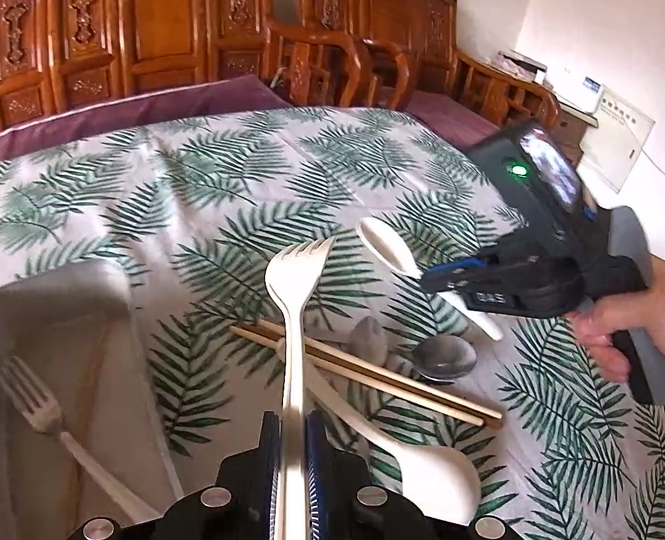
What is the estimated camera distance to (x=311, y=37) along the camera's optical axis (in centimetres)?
83.3

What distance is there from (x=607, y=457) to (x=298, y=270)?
1.019ft

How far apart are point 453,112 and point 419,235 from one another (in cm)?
99.3

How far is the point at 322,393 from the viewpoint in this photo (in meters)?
0.24

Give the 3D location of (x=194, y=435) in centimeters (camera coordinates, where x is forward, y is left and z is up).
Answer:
(20.2, 8.2, -9.8)

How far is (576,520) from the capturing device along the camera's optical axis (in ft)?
0.64

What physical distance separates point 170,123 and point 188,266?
0.34m

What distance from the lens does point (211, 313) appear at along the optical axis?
0.27 metres

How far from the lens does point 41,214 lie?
12.96 inches

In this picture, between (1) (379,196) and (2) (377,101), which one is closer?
(1) (379,196)

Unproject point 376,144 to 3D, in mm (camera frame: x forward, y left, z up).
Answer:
(569, -71, 196)

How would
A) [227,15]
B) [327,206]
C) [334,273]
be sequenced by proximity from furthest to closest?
[227,15] > [327,206] > [334,273]

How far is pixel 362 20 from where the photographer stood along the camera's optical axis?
3.879 feet

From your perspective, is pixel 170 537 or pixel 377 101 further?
pixel 377 101

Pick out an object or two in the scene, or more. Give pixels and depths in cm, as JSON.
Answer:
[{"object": "metal fork", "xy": [46, 414], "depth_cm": 18.0}, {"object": "cream ladle", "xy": [417, 476], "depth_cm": 19.4}]

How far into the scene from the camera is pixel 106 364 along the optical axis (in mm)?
221

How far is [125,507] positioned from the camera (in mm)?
157

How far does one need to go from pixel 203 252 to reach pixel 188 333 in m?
0.09
